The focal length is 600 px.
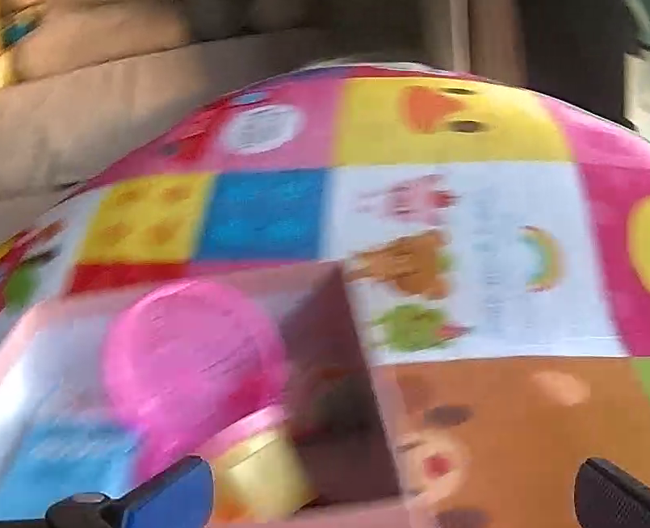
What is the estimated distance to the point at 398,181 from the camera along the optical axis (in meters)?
0.471

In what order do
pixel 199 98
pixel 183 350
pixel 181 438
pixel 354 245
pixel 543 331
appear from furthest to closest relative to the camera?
pixel 199 98, pixel 354 245, pixel 543 331, pixel 183 350, pixel 181 438

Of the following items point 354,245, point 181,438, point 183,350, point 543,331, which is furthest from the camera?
point 354,245

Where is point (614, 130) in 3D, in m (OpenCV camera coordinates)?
(0.262, -0.129, 0.502)

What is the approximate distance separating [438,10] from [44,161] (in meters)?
1.013

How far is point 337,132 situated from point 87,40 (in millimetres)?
1040

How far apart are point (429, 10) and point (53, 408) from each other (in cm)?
76.9

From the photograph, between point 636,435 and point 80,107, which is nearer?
point 636,435

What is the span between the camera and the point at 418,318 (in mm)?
391

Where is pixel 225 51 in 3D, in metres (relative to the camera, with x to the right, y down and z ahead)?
(-0.219, -0.456, 1.229)

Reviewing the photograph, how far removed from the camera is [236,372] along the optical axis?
0.284 m

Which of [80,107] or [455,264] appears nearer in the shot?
[455,264]

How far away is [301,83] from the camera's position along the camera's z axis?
627 millimetres

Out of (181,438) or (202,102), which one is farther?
(202,102)

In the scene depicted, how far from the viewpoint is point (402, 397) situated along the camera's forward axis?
325 mm

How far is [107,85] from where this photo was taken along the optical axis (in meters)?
1.280

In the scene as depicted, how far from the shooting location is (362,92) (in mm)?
579

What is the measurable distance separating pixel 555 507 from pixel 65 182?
4.505 feet

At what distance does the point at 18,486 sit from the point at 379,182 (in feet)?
1.124

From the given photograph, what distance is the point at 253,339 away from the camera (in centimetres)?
29.0

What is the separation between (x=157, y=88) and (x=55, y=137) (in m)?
0.301

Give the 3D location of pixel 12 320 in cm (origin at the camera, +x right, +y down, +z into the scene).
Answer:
(-24.4, 3.8, 42.2)

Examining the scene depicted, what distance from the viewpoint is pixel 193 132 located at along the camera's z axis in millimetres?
558
